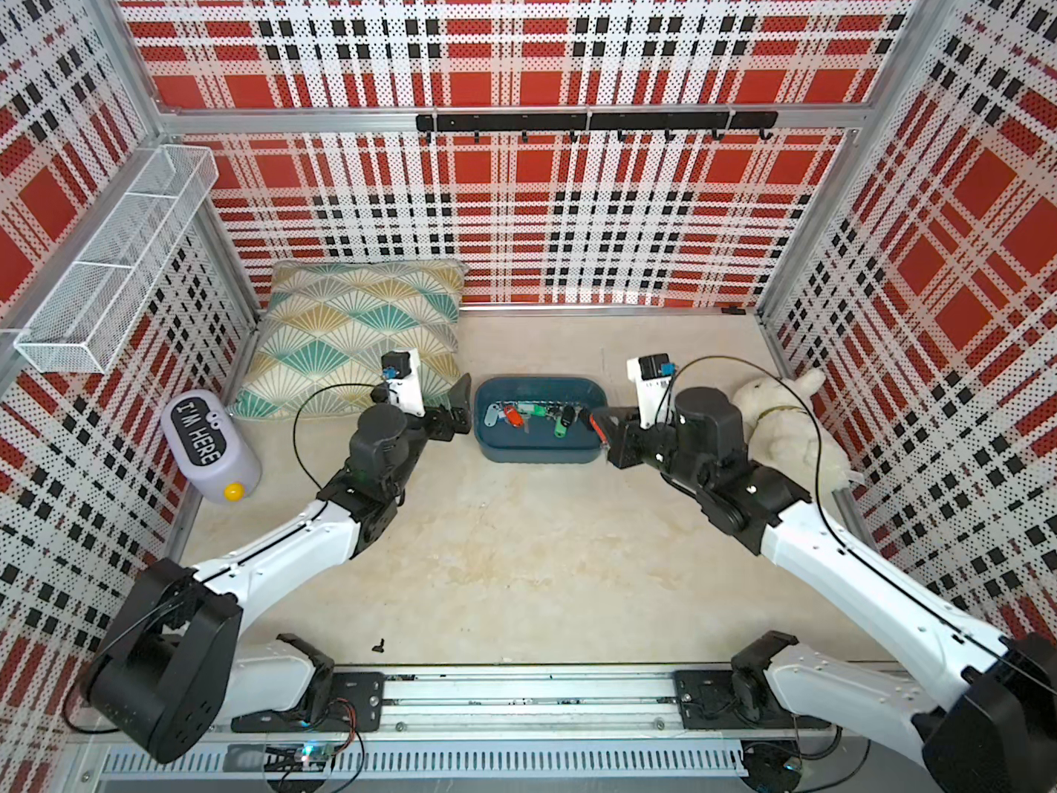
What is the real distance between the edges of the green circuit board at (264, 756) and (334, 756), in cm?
11.4
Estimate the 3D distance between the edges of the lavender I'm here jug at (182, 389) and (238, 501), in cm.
23.3
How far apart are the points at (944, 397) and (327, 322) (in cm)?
98.6
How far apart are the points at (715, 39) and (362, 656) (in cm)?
107.1
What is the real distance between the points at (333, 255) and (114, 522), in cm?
63.8
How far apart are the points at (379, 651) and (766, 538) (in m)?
0.563
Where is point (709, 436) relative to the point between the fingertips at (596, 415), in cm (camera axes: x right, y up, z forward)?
8.1, -0.3, -20.8
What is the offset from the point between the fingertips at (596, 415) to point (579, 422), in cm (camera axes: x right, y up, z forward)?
1.9, -3.9, 25.6
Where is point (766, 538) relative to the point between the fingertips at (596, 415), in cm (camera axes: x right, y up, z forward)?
12.0, -9.8, -25.0
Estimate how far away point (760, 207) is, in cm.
108.7
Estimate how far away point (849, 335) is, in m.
1.010
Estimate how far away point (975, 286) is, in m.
0.750
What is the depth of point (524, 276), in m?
1.242
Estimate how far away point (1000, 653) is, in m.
0.412
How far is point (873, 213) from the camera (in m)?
0.941
